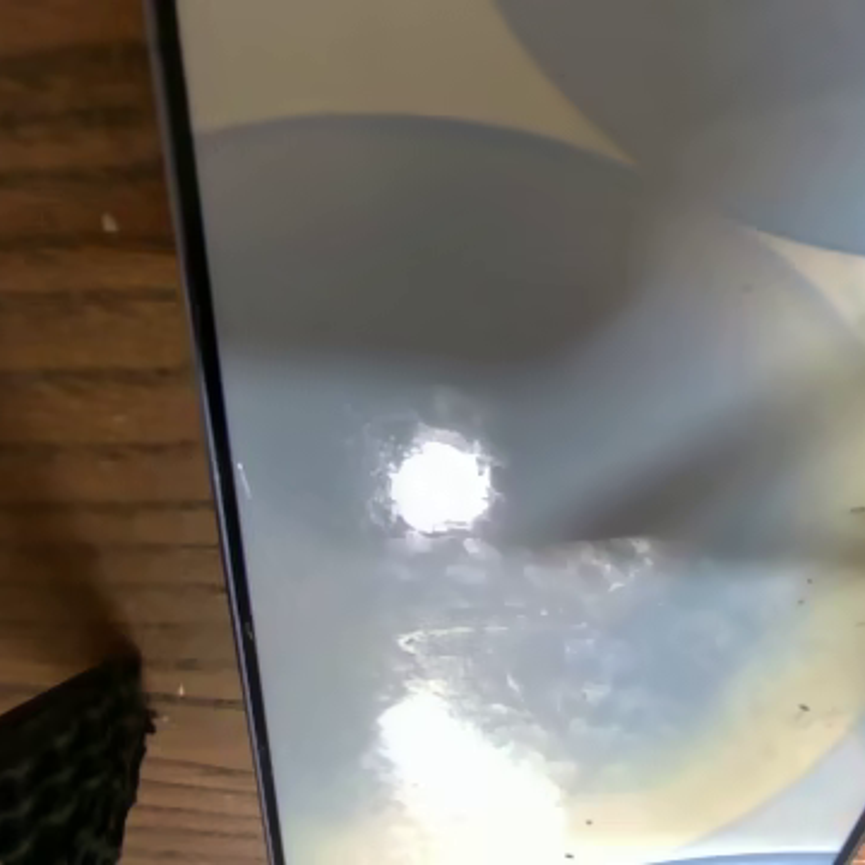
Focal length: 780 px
### gripper has to go left to reach the phone at (633, 433)?
A) Yes B) No
B

